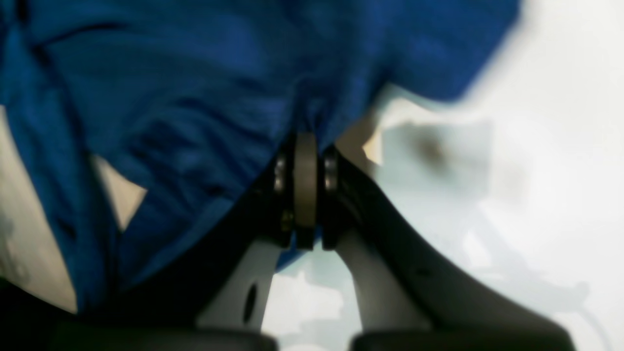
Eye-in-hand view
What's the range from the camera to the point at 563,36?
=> 3.3 inches
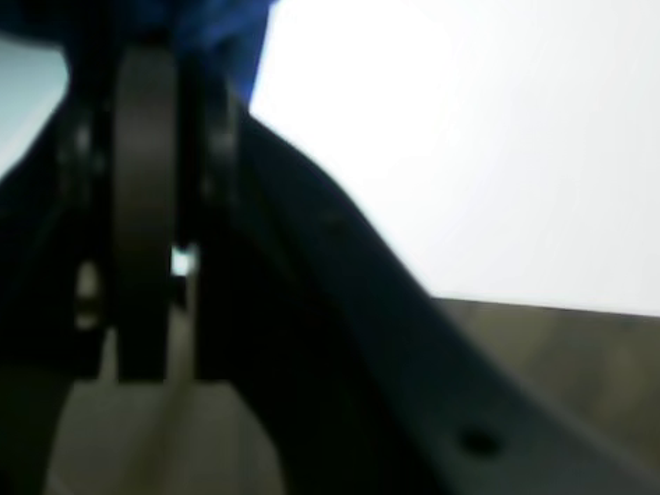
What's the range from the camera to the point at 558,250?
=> 8.4 inches
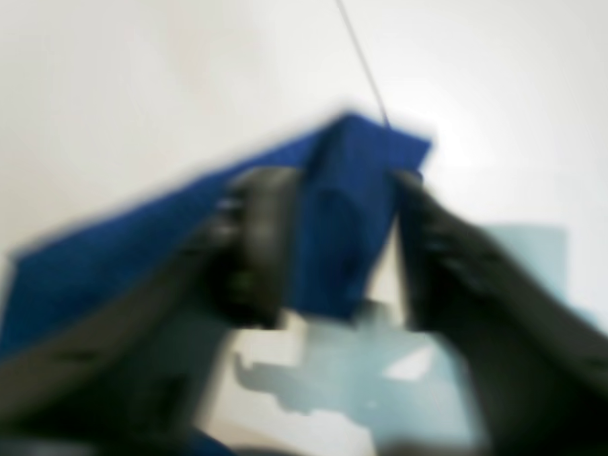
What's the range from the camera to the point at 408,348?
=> 5.7 inches
